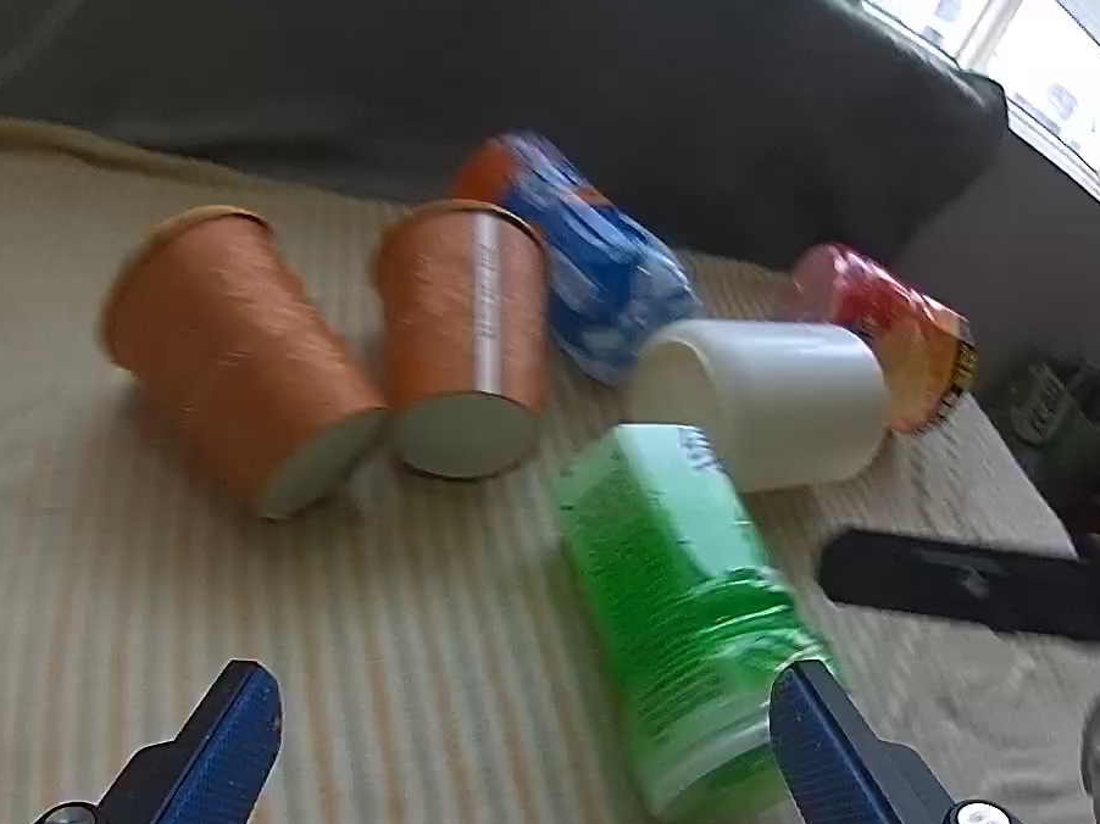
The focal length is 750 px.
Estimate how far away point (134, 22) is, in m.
0.31
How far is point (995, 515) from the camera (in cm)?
39.2
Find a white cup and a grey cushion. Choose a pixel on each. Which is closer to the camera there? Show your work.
White cup: at (787, 404), depth ≈ 27.2 cm
Grey cushion: at (333, 3), depth ≈ 33.4 cm
Depths: 27.2 < 33.4
Answer: white cup
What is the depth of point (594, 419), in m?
0.32
